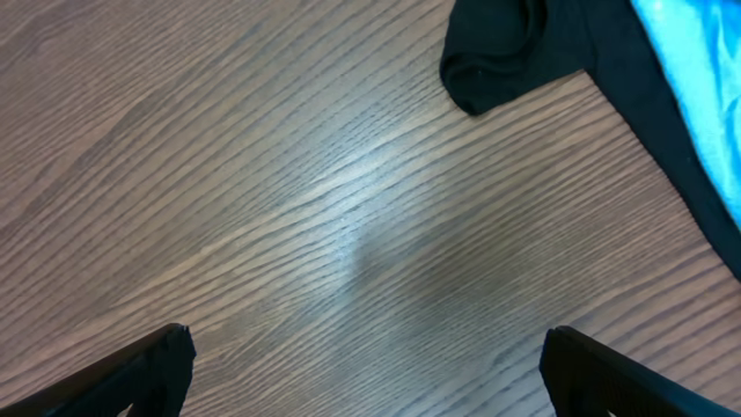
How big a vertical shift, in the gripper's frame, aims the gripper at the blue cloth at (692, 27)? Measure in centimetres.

up: 7.6 cm

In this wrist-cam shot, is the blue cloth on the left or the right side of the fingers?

right

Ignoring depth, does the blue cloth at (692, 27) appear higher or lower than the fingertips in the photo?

higher

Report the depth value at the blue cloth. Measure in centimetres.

22.8 cm

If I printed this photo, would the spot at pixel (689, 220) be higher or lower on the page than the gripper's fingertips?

higher

